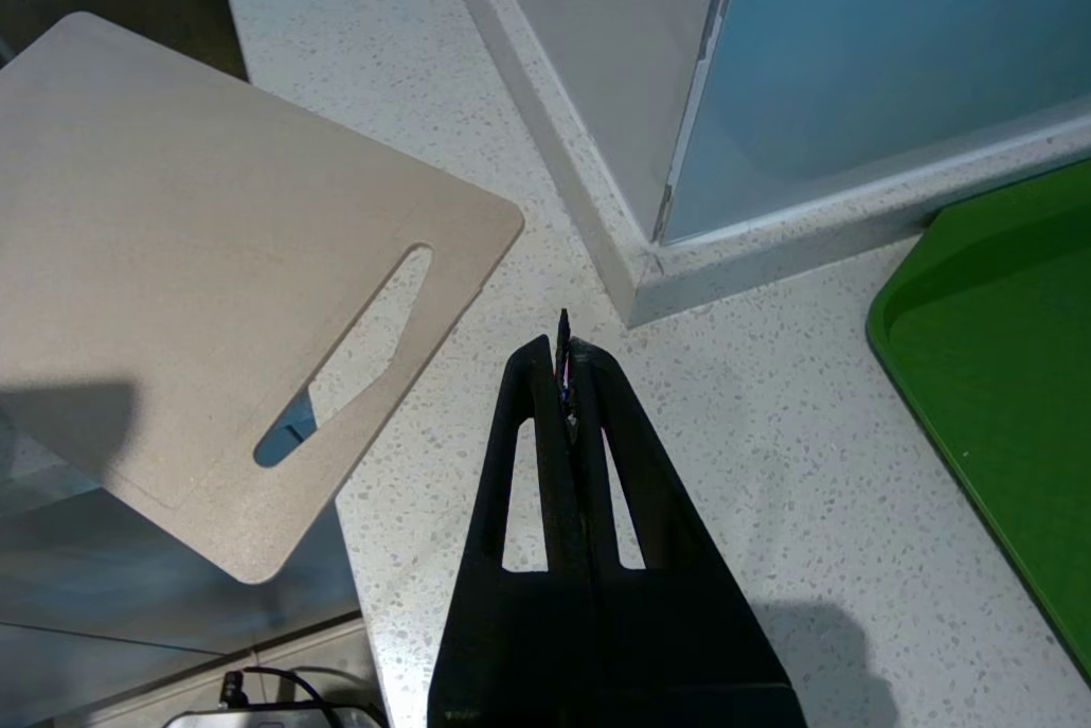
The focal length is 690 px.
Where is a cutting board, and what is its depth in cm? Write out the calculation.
Location: (135, 265)
Edge pixels: (27, 434), (262, 91)
Apparent size = √((262 - 27)² + (434 - 91)²) = 416 px
True size ≈ 24.6 cm
Distance = focal length × true size / apparent size = 690 × 24.6 / 416 = 40.8 cm
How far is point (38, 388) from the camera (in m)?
0.355
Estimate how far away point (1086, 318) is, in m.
0.340
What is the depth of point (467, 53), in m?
0.451
